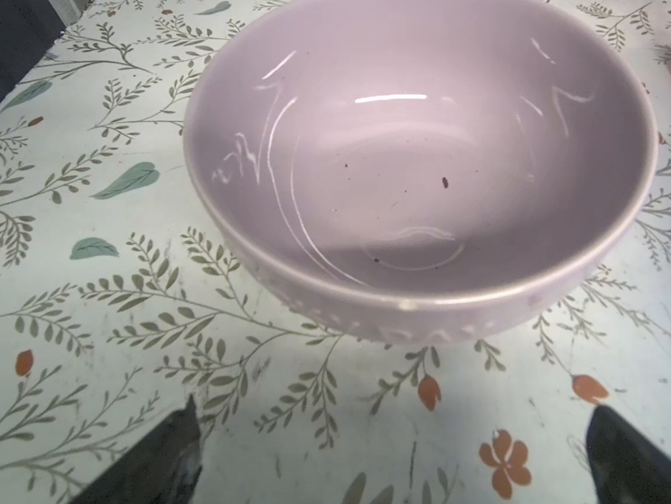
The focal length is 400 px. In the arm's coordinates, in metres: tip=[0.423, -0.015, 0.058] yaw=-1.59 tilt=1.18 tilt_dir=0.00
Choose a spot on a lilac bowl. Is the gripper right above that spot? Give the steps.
Lilac bowl: pixel (421, 132)
Where the gripper would land: (390, 469)
Error right in the image ~ 0.018 m
Error up in the image ~ 0.140 m
Image right, in the arm's axes = (cos(yaw), sin(yaw)) = (cos(-1.59), sin(-1.59)) = (-0.019, -1.000)
Image up, in the arm's axes = (-sin(yaw), cos(yaw)) = (1.000, -0.019)
Move = error right * image right + error up * image up = 0.018 * (-0.019, -1.000) + 0.140 * (1.000, -0.019) = (0.140, -0.021) m
New position = tip + move = (0.423, -0.015) + (0.140, -0.021) = (0.563, -0.036) m
Length of the move = sqrt(0.140**2 + (-0.021)**2) = 0.142 m
Lined up (within 0.02 m)? 0.142 >= 0.02, so no
